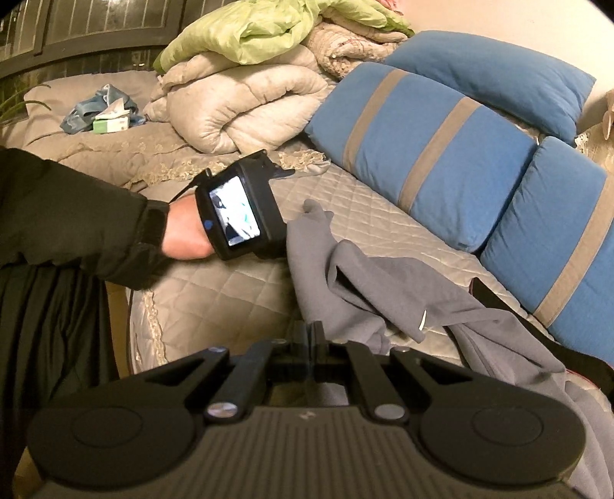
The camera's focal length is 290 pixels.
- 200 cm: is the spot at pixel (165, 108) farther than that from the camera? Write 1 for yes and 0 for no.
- 0
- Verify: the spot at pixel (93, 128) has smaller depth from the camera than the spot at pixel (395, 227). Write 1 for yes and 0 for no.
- 0
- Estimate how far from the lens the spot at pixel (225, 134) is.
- Maybe 72.4 cm.
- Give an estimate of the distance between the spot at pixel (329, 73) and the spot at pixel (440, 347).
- About 85.6 cm apart.
